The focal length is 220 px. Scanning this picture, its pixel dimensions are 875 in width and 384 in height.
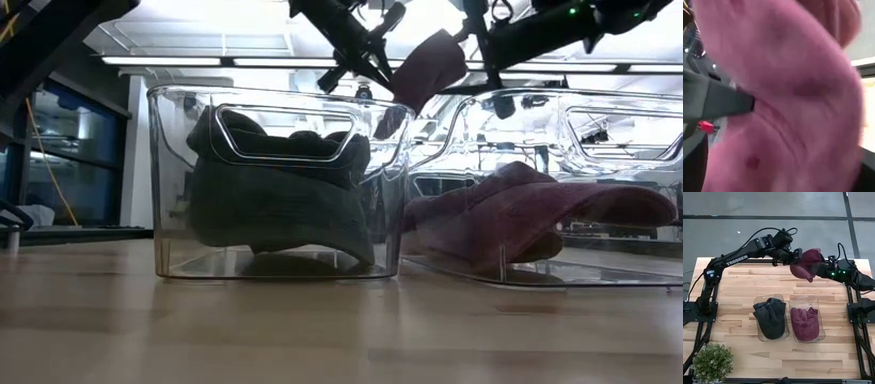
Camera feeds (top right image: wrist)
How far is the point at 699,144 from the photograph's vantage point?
3.25 inches

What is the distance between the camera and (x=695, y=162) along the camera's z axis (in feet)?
0.26

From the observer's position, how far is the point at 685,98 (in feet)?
0.52

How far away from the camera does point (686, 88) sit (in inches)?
6.31

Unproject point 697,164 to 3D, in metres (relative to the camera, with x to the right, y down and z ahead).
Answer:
(-0.031, 0.027, 0.082)

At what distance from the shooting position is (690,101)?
158mm

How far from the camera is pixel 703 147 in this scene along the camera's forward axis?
0.292 feet

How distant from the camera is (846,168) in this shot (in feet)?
0.28

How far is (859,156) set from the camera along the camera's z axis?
0.08m

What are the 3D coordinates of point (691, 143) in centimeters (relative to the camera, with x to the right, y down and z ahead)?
(-3.4, 1.8, 8.2)

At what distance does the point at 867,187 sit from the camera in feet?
0.24

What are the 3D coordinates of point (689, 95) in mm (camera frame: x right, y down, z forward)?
(-67, -1, 159)
